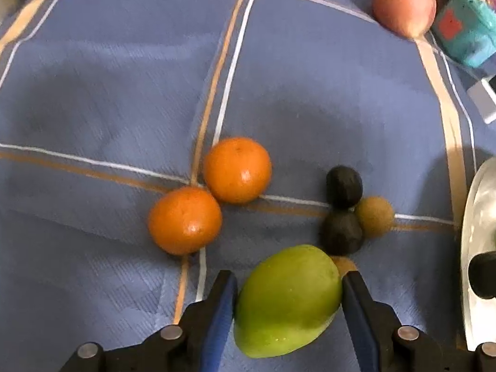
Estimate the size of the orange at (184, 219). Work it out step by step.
Real size ≈ 3.0 cm
Edge pixels: (170, 191), (199, 248)
Apparent size = sqrt((199 - 170)^2 + (248 - 191)^2) = 64 px
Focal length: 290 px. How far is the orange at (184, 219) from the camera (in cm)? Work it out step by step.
Depth = focal length * real size / apparent size = 290 * 3.0 / 64 = 13.6 cm
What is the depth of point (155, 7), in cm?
19.2
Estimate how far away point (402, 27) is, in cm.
25.7
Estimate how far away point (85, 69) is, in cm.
15.9
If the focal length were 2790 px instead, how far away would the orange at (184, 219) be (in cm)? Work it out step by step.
Depth = focal length * real size / apparent size = 2790 * 3.0 / 64 = 130.8 cm
